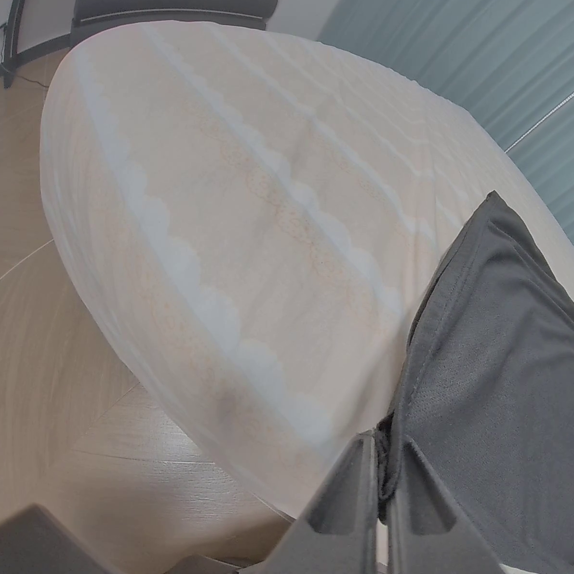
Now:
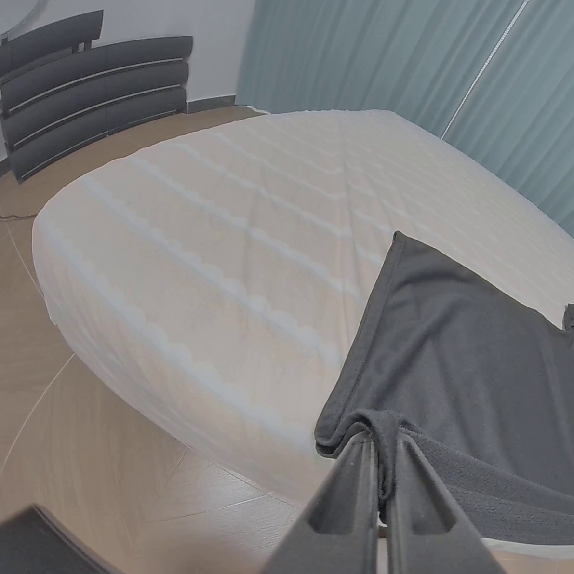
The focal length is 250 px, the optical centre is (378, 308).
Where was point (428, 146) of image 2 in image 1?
[496, 152]
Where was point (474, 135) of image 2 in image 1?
[537, 161]
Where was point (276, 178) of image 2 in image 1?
[355, 97]
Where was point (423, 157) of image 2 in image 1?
[492, 157]
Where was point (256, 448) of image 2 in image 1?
[221, 418]
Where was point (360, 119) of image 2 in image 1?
[439, 100]
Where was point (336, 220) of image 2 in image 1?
[414, 161]
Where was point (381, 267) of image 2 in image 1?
[464, 225]
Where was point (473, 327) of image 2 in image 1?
[538, 338]
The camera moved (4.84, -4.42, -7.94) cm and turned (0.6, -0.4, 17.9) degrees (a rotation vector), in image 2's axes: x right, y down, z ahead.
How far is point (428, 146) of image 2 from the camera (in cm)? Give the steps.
Same point in image 1: (496, 152)
Lens distortion: too large to triangulate
Depth by eye: about 89.4 cm
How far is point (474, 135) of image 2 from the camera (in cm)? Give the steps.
Same point in image 1: (537, 161)
Lens distortion: too large to triangulate
Depth by eye: about 129.2 cm
